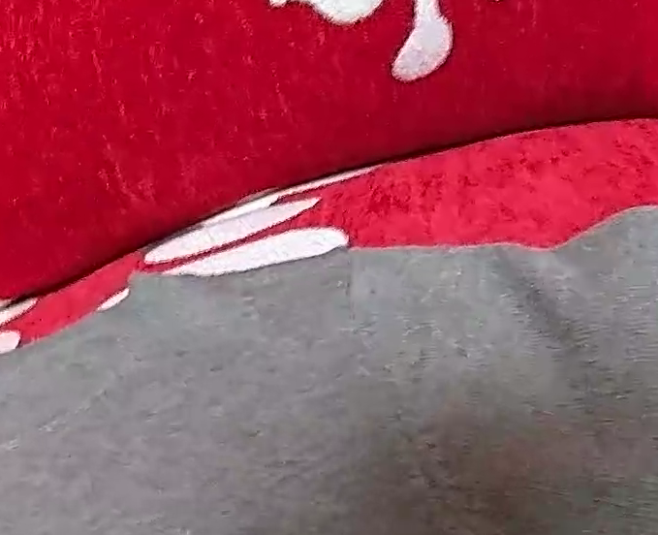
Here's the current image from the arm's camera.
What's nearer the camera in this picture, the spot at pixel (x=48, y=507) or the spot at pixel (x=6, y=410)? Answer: the spot at pixel (x=48, y=507)
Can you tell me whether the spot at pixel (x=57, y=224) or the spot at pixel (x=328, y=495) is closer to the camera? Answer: the spot at pixel (x=328, y=495)
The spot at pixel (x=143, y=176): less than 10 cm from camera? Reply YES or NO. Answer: NO
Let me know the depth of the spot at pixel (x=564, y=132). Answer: around 32.0 cm
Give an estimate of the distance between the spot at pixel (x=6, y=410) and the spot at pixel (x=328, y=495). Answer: around 18.1 cm
